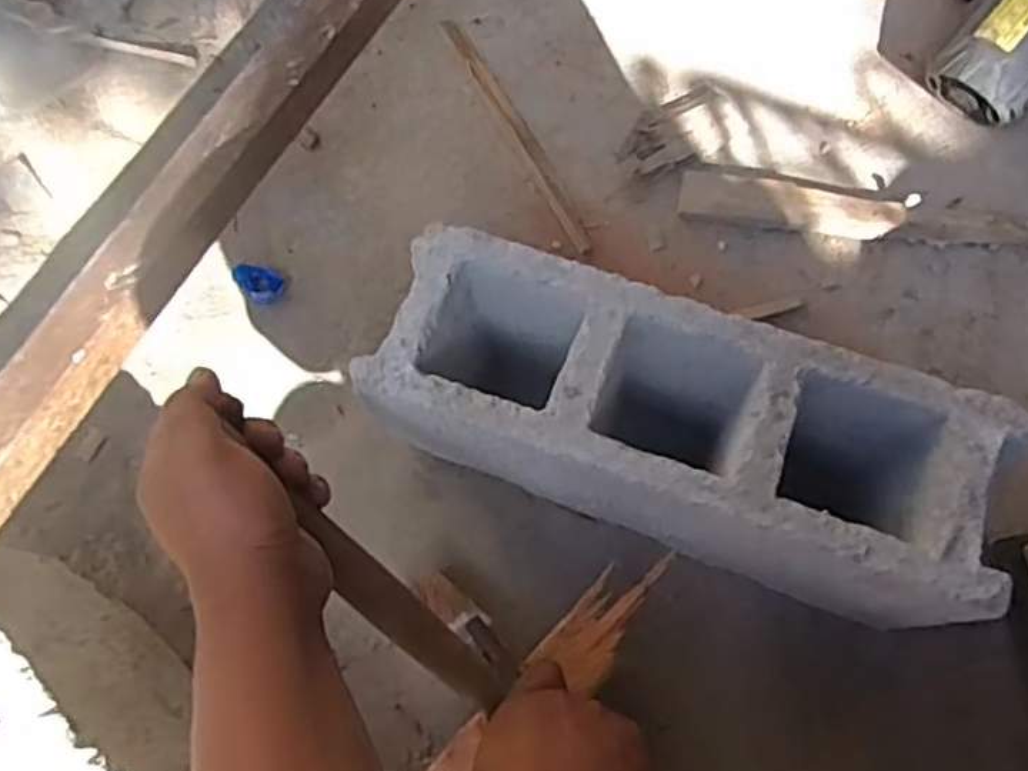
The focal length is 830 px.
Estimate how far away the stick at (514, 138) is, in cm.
77.3
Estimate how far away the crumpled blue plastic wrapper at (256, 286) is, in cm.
71.5
